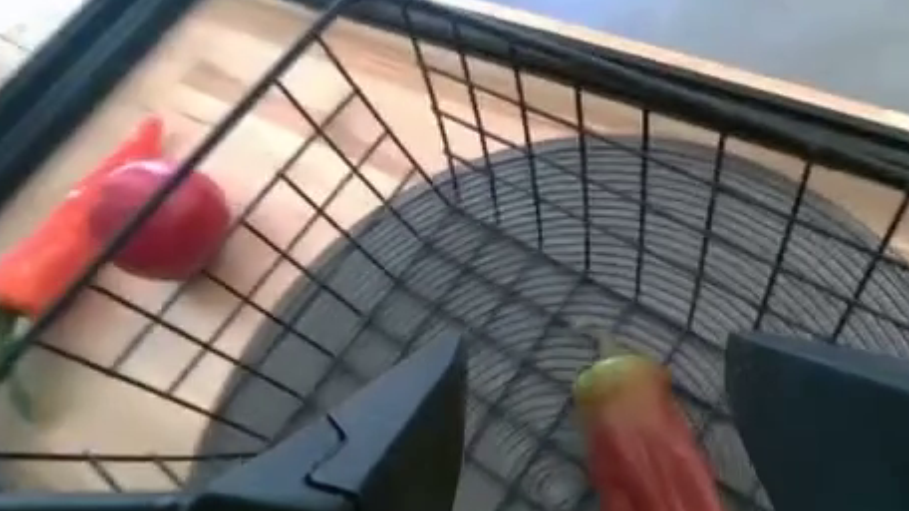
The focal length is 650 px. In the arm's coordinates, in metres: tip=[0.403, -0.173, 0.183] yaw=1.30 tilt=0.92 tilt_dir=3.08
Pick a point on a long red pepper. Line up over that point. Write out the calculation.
Long red pepper: at (650, 468)
Spot straight below the gripper: (681, 500)
Gap right in the picture ≈ -0.010 m
Gap up in the picture ≈ 0.013 m
Picture right, in the arm's axes = (cos(yaw), sin(yaw)) = (cos(1.30), sin(1.30)) = (0.267, 0.964)
Picture up, in the arm's axes = (-sin(yaw), cos(yaw)) = (-0.964, 0.267)
Move = gap right × picture right + gap up × picture up = -0.010 × (0.267, 0.964) + 0.013 × (-0.964, 0.267) = (-0.015, -0.006) m
Goal = tip + move = (0.403, -0.173) + (-0.015, -0.006) = (0.388, -0.179) m
Distance to move = √((-0.015)² + (-0.006)²) = 0.016 m
Lined up to begin with (within 0.02 m)? 0.016 < 0.02, so yes
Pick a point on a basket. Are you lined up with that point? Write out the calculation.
Basket: at (618, 242)
Spot straight below the gripper: (681, 500)
Gap right in the picture ≈ -0.020 m
Gap up in the picture ≈ 0.129 m
Picture right, in the arm's axes = (cos(yaw), sin(yaw)) = (cos(1.30), sin(1.30)) = (0.267, 0.964)
Picture up, in the arm's axes = (-sin(yaw), cos(yaw)) = (-0.964, 0.267)
Move = gap right × picture right + gap up × picture up = -0.020 × (0.267, 0.964) + 0.129 × (-0.964, 0.267) = (-0.130, 0.015) m
Goal = tip + move = (0.403, -0.173) + (-0.130, 0.015) = (0.273, -0.158) m
Distance to move = √((-0.130)² + 0.015²) = 0.131 m
Lined up (within 0.02 m)? 0.131 ≥ 0.02, so no
